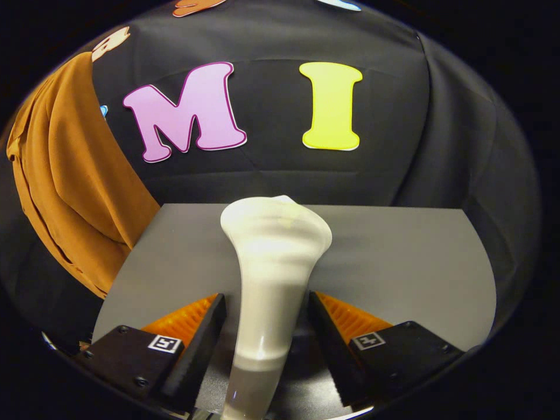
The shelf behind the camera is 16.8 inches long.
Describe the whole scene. A gripper with black and orange fingers is over a grey surface, with a pale, flared object between them. Behind it is black fabric with colourful letter cutouts, including a pink M and a yellow I. An orange-brown cloth hangs on the left.
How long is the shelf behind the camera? The shelf behind the camera is 16.8 inches long.
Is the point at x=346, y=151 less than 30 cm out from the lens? no
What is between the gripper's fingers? A long, pale object with a flared top end is between the gripper's fingers.
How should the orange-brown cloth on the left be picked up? Pinch a fold and lift gently.
